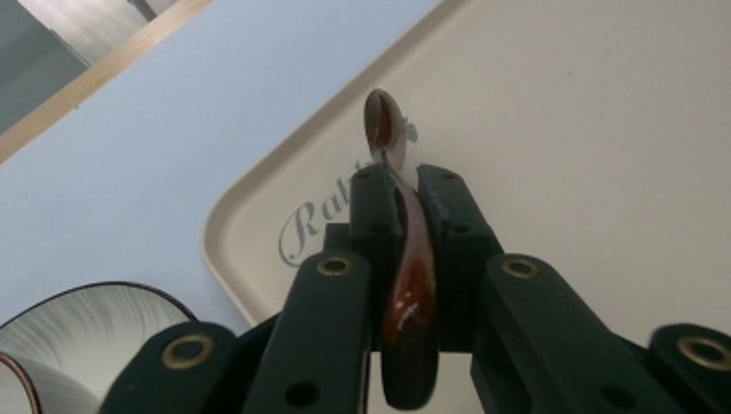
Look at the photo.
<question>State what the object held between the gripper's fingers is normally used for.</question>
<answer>Eating, stirring or scooping food.</answer>
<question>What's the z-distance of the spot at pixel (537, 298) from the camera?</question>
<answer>Roughly 6.9 centimetres</answer>
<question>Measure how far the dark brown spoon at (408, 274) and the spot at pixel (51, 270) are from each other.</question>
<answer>Roughly 27.5 centimetres</answer>
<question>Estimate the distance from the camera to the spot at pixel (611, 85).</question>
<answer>Roughly 21.1 centimetres</answer>
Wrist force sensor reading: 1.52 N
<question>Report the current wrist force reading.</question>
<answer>1.52 N</answer>
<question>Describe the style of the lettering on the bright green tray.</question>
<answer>The tray is beige, with cursive lettering.</answer>
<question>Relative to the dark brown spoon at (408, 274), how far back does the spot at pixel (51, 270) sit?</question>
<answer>Roughly 18.5 centimetres</answer>
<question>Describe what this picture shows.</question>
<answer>A dark gripper holds a glossy brown spoon over a beige tray on a pale table, with a striped bowl at the lower left.</answer>
